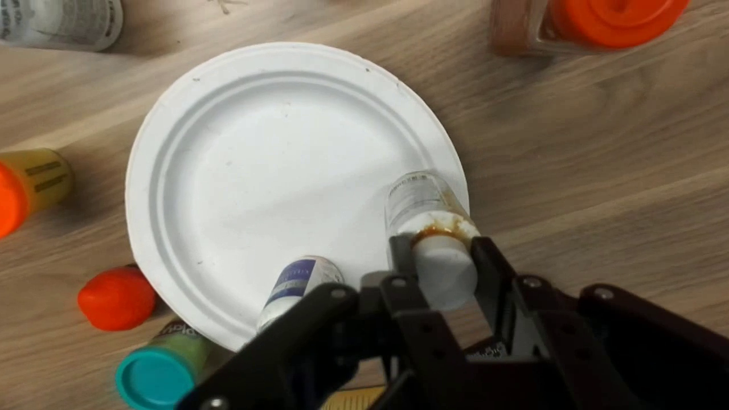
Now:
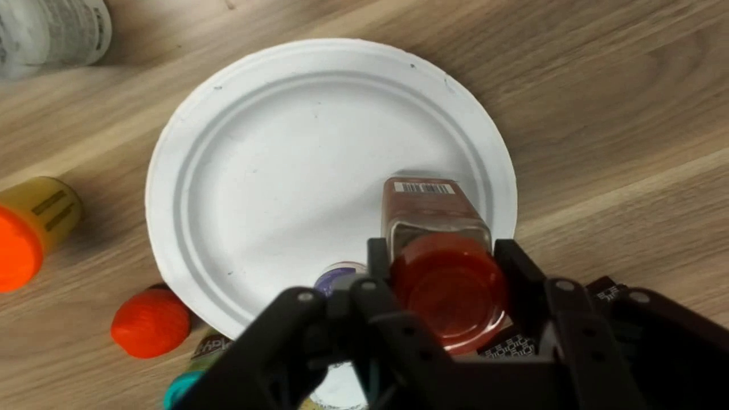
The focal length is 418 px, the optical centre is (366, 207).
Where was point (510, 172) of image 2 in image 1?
[461, 175]
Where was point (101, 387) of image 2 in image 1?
[63, 367]
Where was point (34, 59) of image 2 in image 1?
[46, 27]
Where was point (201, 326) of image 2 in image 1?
[167, 311]
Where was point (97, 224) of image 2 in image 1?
[84, 198]
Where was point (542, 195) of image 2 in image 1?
[500, 211]
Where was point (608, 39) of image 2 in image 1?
[558, 67]
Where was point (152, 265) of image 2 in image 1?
[127, 244]
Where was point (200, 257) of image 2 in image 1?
[171, 236]
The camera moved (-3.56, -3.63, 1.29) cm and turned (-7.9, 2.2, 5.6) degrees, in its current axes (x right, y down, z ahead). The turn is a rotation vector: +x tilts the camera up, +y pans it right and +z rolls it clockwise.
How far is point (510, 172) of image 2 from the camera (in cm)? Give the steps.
Same point in image 1: (461, 175)
Lens distortion: small
Corrected for the turn = (461, 175) rotated by (7.9, -2.2, -5.6) degrees = (440, 108)
Shift in x = 440 − 510 = -70 px
Pixels from centre = 440 − 366 = 74 px
Depth = (focal length × move right − pixels from centre × move ahead) / shift = (418 × (-3.56) − 74 × 1.29) / (-70) = (-1488.08 − 95.46) / (-70) = -1583.54 / (-70) = 22.6 cm
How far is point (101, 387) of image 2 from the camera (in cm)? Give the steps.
Same point in image 1: (63, 367)
Lens distortion: small
Corrected for the turn = (63, 367) rotated by (7.9, -2.2, -5.6) degrees = (67, 336)
Shift in y = 336 − 387 = -51 px
Pixels from centre = 336 − 207 = 129 px
Depth = (focal length × move down − pixels from centre × move ahead) / shift = (418 × (-3.63) − 129 × 1.29) / (-51) = (-1517.34 − 166.41) / (-51) = -1683.75 / (-51) = 33.0 cm
